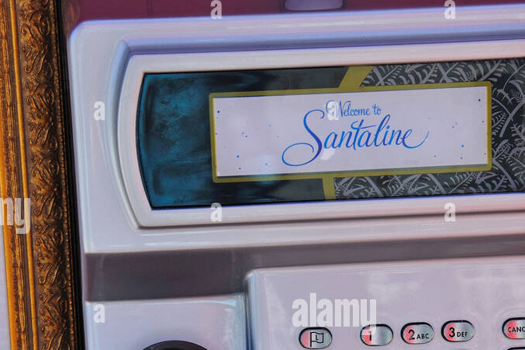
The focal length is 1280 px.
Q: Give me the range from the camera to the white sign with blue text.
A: 68.0 cm
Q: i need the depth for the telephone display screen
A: 67.9 cm
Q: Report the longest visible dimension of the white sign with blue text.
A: 14.6 cm
